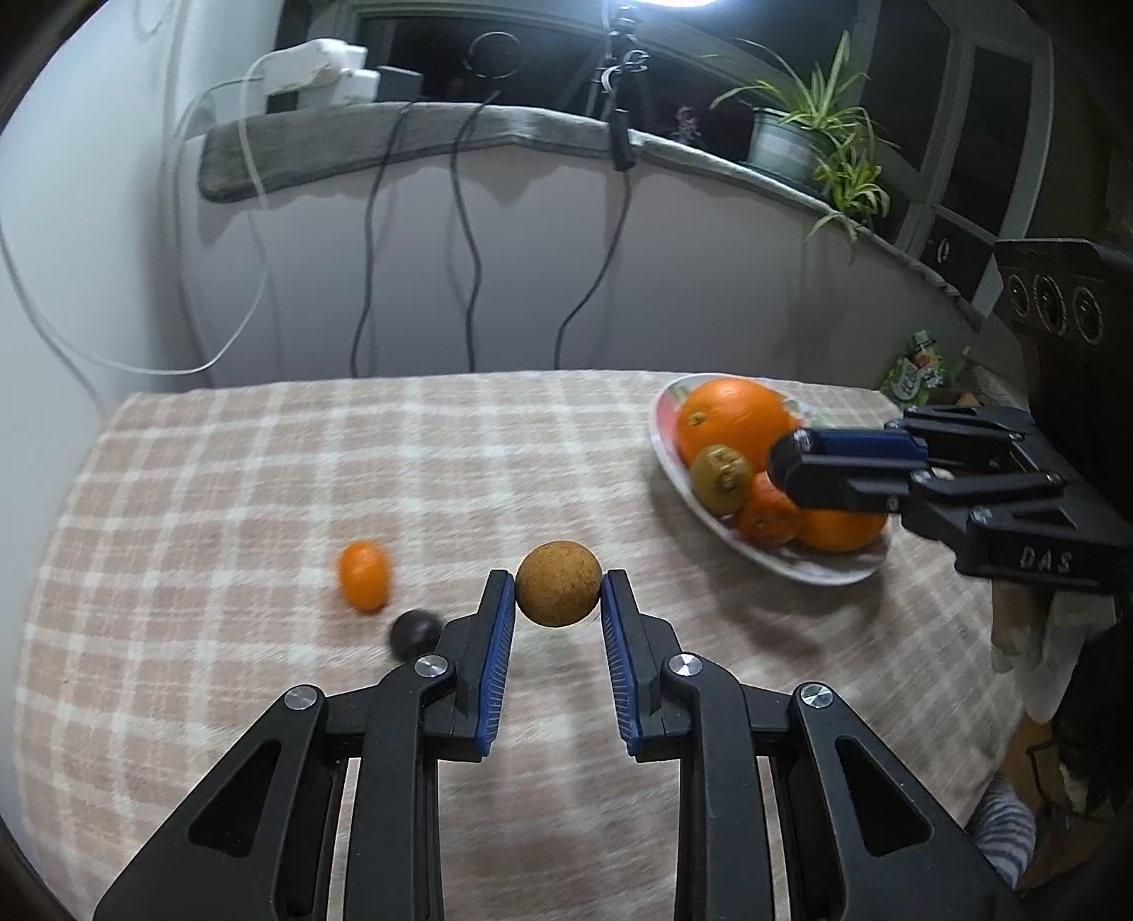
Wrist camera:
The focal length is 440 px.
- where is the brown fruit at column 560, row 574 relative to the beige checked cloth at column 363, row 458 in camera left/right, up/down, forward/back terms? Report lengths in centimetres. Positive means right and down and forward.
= (10.9, 3.5, -10.9)
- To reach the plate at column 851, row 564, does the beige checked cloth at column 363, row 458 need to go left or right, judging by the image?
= right
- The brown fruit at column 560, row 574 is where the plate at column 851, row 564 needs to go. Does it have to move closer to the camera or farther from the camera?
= closer
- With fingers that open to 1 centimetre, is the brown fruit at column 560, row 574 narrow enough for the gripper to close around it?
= no
